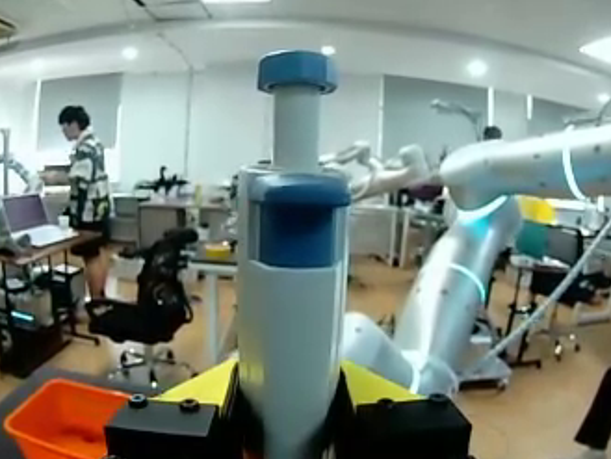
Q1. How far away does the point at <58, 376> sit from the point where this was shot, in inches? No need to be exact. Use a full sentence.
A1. The point at <58, 376> sits 25 inches from the camera.

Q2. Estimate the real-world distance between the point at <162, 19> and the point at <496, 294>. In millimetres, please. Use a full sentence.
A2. Measured point to point, the point at <162, 19> and the point at <496, 294> are 4381 millimetres apart.

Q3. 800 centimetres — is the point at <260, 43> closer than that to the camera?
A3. Yes.

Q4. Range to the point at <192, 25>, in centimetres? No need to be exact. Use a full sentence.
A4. Seen from the camera, the point at <192, 25> lies at a depth of 336 centimetres.

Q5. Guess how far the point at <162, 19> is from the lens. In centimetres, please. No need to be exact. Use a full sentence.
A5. The point at <162, 19> has a depth from the camera of 332 centimetres.

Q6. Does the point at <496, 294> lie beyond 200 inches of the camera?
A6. No.

